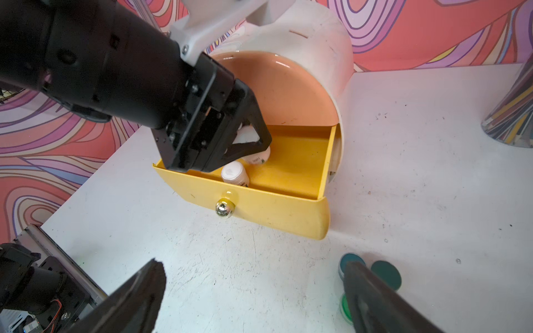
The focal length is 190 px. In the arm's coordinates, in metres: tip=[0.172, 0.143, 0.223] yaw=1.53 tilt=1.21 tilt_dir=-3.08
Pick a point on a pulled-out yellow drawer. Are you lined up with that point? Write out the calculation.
Pulled-out yellow drawer: pixel (273, 207)
Where the gripper would land if lowered vertically: (300, 319)
Error right in the image ≈ -0.002 m
Error up in the image ≈ 0.072 m
Image right, in the arm's axes = (cos(yaw), sin(yaw)) = (cos(1.53), sin(1.53)) = (0.041, 0.999)
Image up, in the arm's axes = (-sin(yaw), cos(yaw)) = (-0.999, 0.041)
Move = error right × image right + error up × image up = -0.002 × (0.041, 0.999) + 0.072 × (-0.999, 0.041) = (-0.072, 0.001) m
Goal = tip + move = (0.172, 0.143) + (-0.072, 0.001) = (0.100, 0.144) m
Length of the move = √((-0.072)² + 0.001²) = 0.072 m
Lined up (within 0.02 m)? 0.072 ≥ 0.02, so no
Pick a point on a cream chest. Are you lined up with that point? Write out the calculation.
Cream chest: pixel (317, 43)
Where the gripper would land if lowered vertically: (300, 319)
Error right in the image ≈ 0.071 m
Error up in the image ≈ 0.205 m
Image right, in the arm's axes = (cos(yaw), sin(yaw)) = (cos(1.53), sin(1.53)) = (0.041, 0.999)
Image up, in the arm's axes = (-sin(yaw), cos(yaw)) = (-0.999, 0.041)
Move = error right × image right + error up × image up = 0.071 × (0.041, 0.999) + 0.205 × (-0.999, 0.041) = (-0.202, 0.079) m
Goal = tip + move = (0.172, 0.143) + (-0.202, 0.079) = (-0.030, 0.222) m
Length of the move = √((-0.202)² + 0.079²) = 0.217 m
Lined up (within 0.02 m)? 0.217 ≥ 0.02, so no
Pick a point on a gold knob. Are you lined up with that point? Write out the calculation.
Gold knob: pixel (224, 208)
Where the gripper would land if lowered vertically: (300, 319)
Error right in the image ≈ -0.062 m
Error up in the image ≈ 0.085 m
Image right, in the arm's axes = (cos(yaw), sin(yaw)) = (cos(1.53), sin(1.53)) = (0.041, 0.999)
Image up, in the arm's axes = (-sin(yaw), cos(yaw)) = (-0.999, 0.041)
Move = error right × image right + error up × image up = -0.062 × (0.041, 0.999) + 0.085 × (-0.999, 0.041) = (-0.087, -0.058) m
Goal = tip + move = (0.172, 0.143) + (-0.087, -0.058) = (0.085, 0.085) m
Length of the move = √((-0.087)² + (-0.058)²) = 0.105 m
Lined up (within 0.02 m)? 0.105 ≥ 0.02, so no
